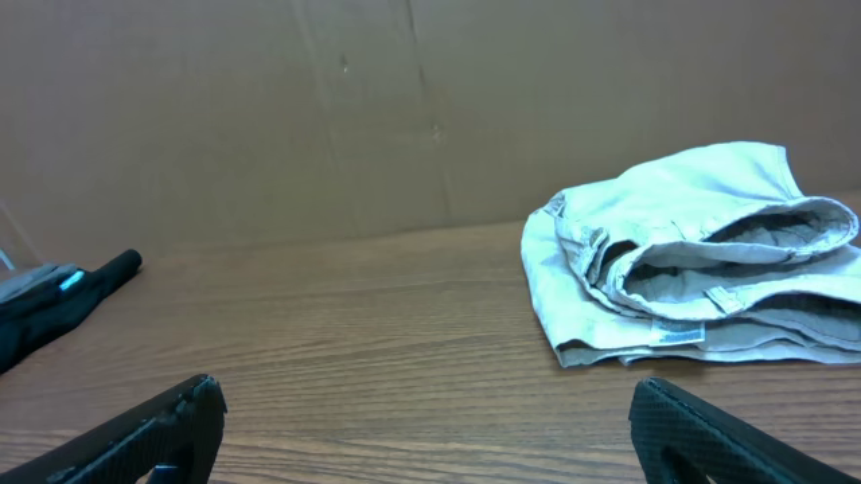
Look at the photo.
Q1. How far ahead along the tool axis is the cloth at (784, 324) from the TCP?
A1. 0.195 m

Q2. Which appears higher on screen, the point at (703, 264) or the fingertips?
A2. the point at (703, 264)

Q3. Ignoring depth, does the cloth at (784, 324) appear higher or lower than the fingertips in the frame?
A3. higher

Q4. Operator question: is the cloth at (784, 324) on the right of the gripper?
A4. yes

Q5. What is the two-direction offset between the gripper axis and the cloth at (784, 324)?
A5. 0.264 m to the right; 0.119 m down

